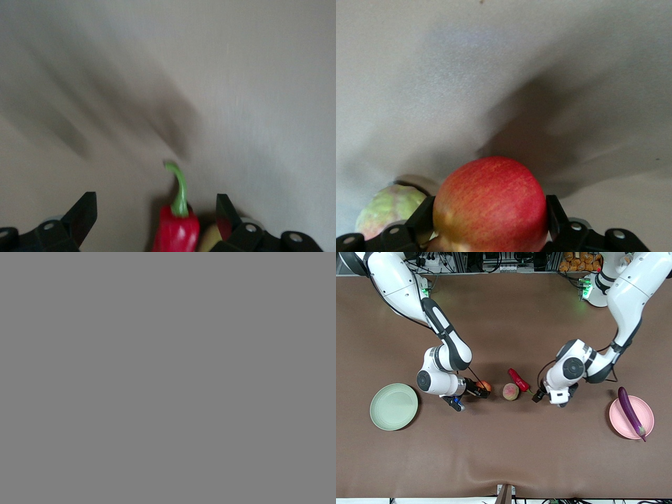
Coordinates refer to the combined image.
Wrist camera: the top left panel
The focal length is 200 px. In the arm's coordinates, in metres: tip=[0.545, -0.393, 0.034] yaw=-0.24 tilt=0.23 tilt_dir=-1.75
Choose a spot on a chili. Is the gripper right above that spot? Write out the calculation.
Chili: pixel (176, 234)
Where the gripper would land: (158, 177)
Error right in the picture ≈ 0.016 m
Error up in the picture ≈ -0.044 m
Picture right, in the arm's axes = (cos(yaw), sin(yaw)) = (cos(-0.24), sin(-0.24)) = (0.971, -0.238)
Picture up, in the arm's axes = (-sin(yaw), cos(yaw)) = (0.238, 0.971)
Move = error right × picture right + error up × picture up = 0.016 × (0.971, -0.238) + (-0.044) × (0.238, 0.971) = (0.005, -0.047) m
Target = tip + move = (0.545, -0.393) + (0.005, -0.047) = (0.550, -0.440) m
Distance to move = √(0.005² + (-0.047)²) = 0.047 m
Lined up (within 0.02 m)? 0.047 ≥ 0.02, so no
